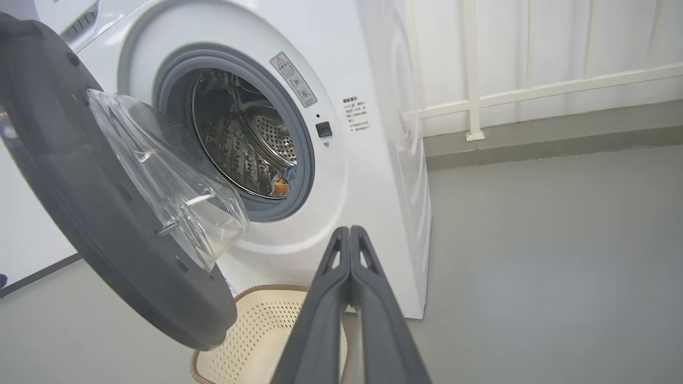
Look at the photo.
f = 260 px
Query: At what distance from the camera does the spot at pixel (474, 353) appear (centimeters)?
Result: Approx. 46.5 centimeters.
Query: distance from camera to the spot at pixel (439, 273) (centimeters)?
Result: Approx. 63.7 centimeters.
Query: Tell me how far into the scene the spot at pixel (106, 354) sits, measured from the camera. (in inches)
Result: Approx. 28.8 inches.
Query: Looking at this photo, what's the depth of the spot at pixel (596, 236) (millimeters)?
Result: Approx. 590 millimeters.
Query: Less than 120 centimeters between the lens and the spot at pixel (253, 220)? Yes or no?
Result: Yes.
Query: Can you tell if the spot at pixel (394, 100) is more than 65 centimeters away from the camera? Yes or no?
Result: No.
